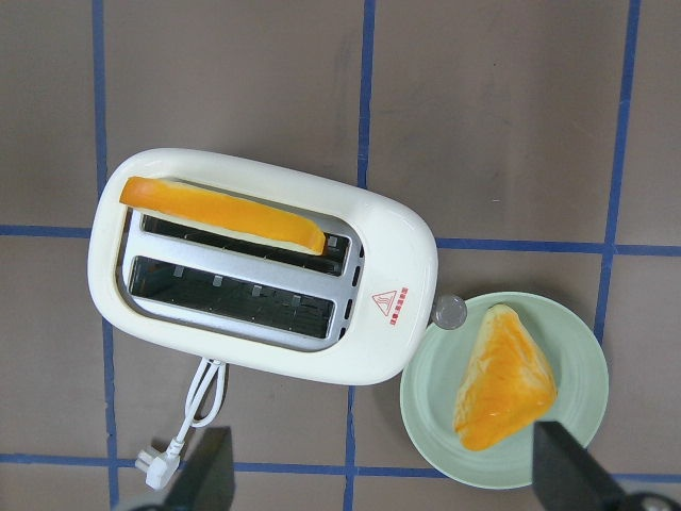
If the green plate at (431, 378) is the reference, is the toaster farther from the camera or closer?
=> closer
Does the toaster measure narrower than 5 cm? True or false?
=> False.
